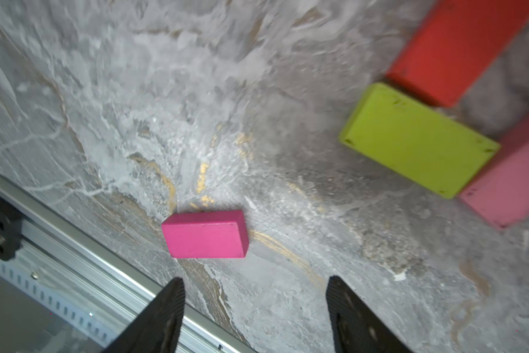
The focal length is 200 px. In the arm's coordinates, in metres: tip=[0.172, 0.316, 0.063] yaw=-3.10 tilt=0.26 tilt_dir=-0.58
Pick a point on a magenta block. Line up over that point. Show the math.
Magenta block: at (204, 234)
Going straight down, the gripper lands at: (273, 228)
Offset right in the picture ≈ -0.046 m
Offset up in the picture ≈ -0.001 m
Picture right, in the arm's axes = (cos(yaw), sin(yaw)) = (cos(-3.10), sin(-3.10)) = (-0.999, -0.042)
Picture up, in the arm's axes = (-sin(yaw), cos(yaw)) = (0.042, -0.999)
Move = offset right × picture right + offset up × picture up = -0.046 × (-0.999, -0.042) + (-0.001) × (0.042, -0.999) = (0.046, 0.003) m
New position = tip + move = (0.172, 0.316) + (0.046, 0.003) = (0.218, 0.319) m
Length of the move = √(0.046² + 0.003²) = 0.046 m
Lined up before moving (within 0.02 m)? 0.046 ≥ 0.02, so no
